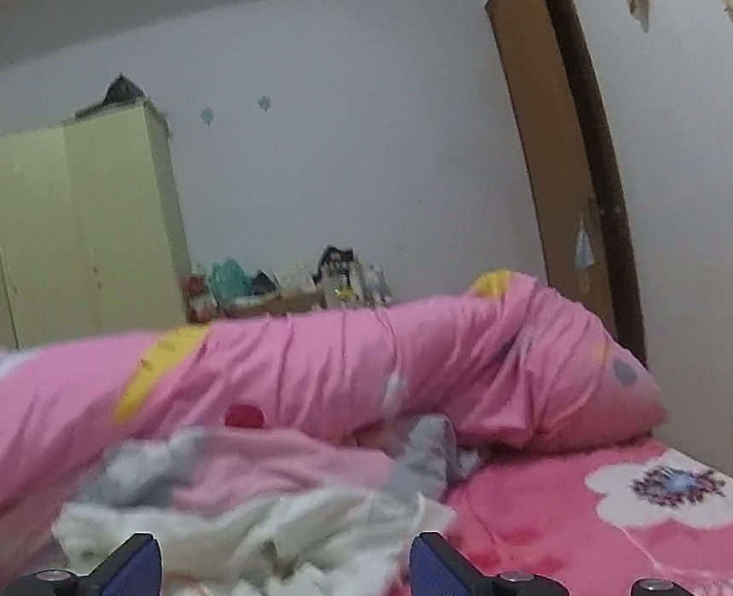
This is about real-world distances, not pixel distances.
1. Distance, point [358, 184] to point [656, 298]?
About 139.5 centimetres.
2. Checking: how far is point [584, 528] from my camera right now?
The depth is 63.8 centimetres.
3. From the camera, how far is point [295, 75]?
Somewhere near 281.4 centimetres.
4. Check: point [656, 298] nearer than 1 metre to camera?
no
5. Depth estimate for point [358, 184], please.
Estimated at 284.1 centimetres.
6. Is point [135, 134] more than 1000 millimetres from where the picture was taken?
yes
